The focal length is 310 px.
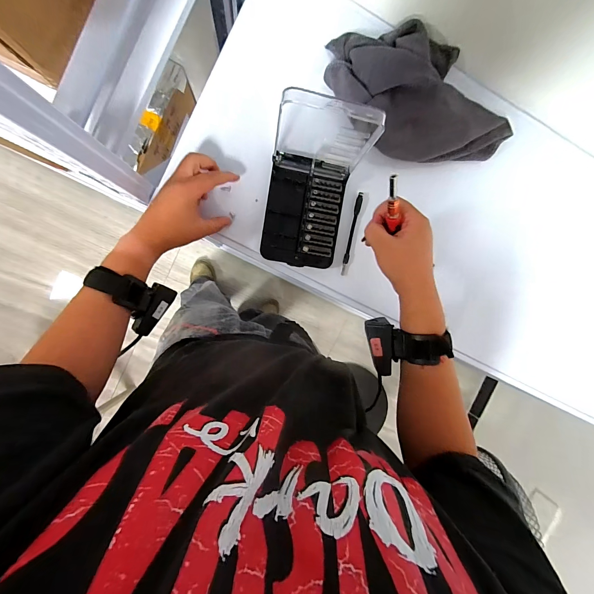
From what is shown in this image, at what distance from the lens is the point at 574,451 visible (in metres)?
0.985

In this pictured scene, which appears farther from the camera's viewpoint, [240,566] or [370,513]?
[370,513]

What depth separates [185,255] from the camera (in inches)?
53.02

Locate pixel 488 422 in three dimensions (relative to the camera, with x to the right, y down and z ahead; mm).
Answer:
(810, 531, 1309)

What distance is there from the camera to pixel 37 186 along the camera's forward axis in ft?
4.045

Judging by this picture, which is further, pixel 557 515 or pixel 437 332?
pixel 557 515

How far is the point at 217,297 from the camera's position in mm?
855

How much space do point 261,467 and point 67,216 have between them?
143.5 cm

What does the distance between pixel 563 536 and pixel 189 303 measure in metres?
1.417

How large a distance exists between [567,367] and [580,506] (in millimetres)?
463

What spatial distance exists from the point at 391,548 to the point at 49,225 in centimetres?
155.7

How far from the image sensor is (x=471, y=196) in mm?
503

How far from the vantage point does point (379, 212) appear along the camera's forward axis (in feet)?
1.223

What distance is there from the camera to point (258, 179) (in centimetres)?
45.1

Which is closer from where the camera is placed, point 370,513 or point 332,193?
point 370,513

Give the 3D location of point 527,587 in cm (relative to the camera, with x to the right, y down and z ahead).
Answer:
(17.0, 21.4, 22.8)

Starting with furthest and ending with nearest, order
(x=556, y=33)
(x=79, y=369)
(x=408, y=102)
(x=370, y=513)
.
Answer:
1. (x=556, y=33)
2. (x=408, y=102)
3. (x=79, y=369)
4. (x=370, y=513)

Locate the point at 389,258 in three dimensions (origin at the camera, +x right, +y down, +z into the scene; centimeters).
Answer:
(10.5, -4.4, 35.2)

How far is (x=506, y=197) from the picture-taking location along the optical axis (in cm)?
50.6

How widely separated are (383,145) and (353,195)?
81 millimetres

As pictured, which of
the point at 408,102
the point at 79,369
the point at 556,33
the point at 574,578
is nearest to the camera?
the point at 79,369

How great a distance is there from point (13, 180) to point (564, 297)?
78.54 inches

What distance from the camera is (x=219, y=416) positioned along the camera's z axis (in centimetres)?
25.0
